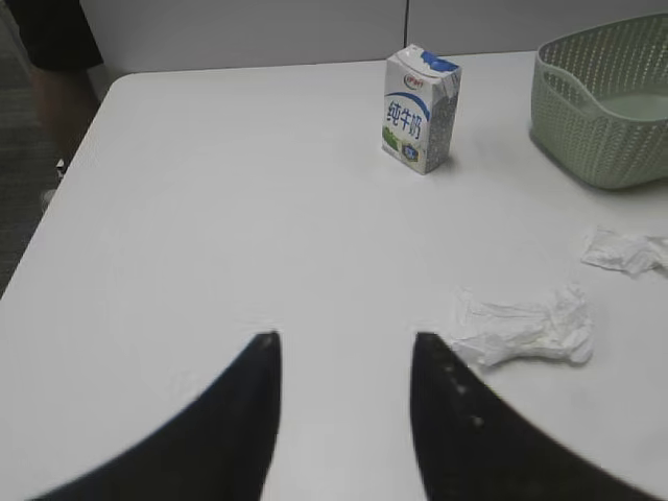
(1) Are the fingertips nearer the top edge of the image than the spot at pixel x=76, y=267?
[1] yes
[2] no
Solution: [2]
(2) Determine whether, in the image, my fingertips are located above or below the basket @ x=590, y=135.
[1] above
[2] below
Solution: [2]
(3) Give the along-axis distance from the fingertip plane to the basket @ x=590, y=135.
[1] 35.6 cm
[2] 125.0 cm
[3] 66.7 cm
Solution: [1]
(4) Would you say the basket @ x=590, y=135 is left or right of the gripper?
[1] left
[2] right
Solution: [2]
